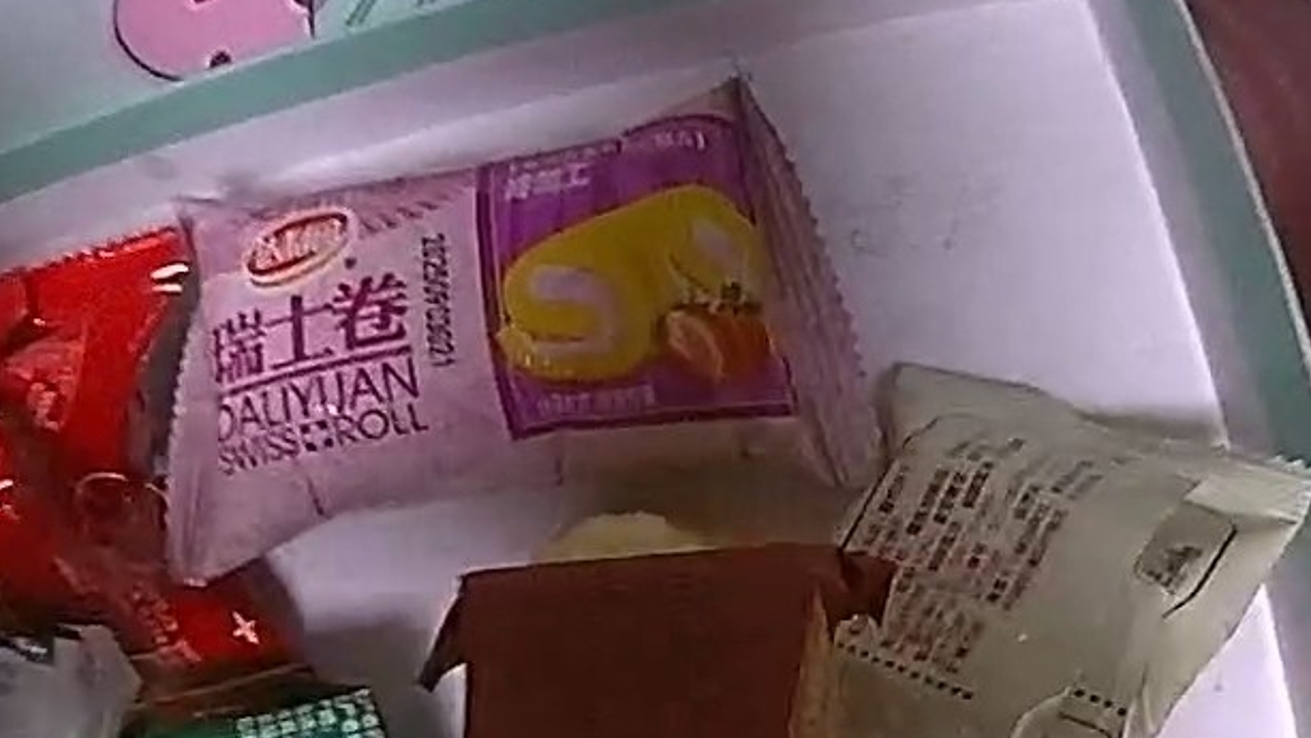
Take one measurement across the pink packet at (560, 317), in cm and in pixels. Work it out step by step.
Actual span ≈ 9.6 cm
Edges: (180, 374), (830, 278)
Apparent span = √((830 - 180)² + (374 - 278)²) = 657 px
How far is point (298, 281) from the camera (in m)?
0.183
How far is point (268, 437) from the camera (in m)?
0.183
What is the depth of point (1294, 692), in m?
0.177
